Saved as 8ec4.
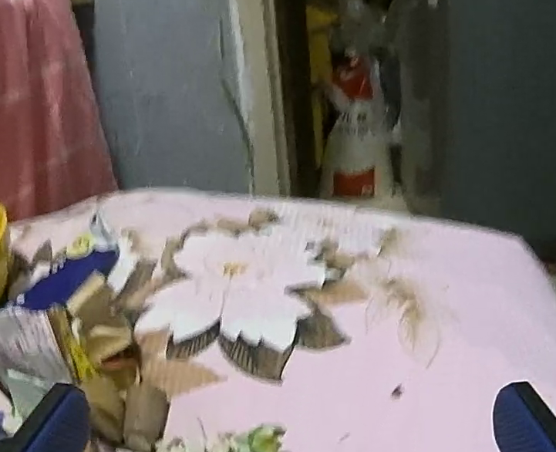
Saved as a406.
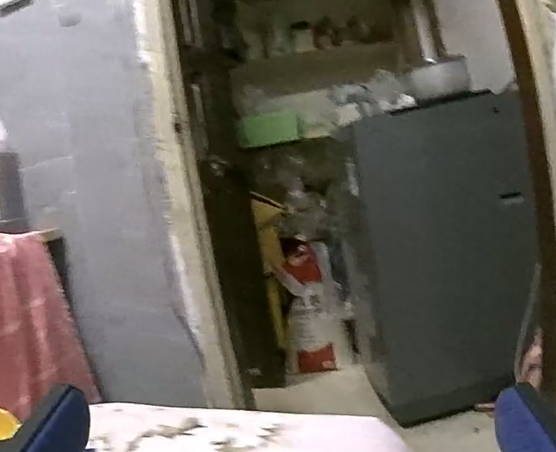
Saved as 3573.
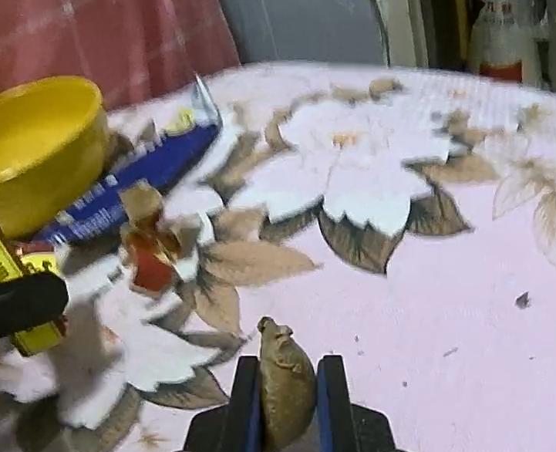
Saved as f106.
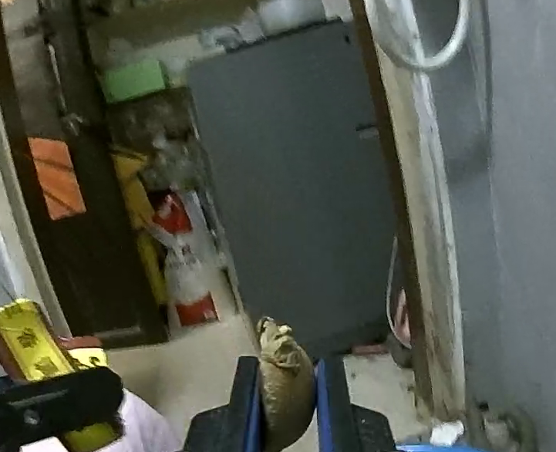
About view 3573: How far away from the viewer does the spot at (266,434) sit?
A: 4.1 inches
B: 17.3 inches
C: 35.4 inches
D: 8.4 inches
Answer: A
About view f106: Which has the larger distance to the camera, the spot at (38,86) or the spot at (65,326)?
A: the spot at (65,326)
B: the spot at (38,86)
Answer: B
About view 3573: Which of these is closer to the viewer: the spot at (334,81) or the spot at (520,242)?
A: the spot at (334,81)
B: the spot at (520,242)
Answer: B
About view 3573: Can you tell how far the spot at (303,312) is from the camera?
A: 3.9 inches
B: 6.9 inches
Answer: B
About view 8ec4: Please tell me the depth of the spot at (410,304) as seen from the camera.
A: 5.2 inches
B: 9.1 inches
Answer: B
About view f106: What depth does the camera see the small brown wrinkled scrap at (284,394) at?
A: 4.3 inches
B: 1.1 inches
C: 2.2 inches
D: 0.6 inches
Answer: A
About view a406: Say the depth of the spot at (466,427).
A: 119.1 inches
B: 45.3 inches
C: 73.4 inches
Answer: B
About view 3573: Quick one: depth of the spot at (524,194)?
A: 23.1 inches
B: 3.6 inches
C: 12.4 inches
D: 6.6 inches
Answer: D
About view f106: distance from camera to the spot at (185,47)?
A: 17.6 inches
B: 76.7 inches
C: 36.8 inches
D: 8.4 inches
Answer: B
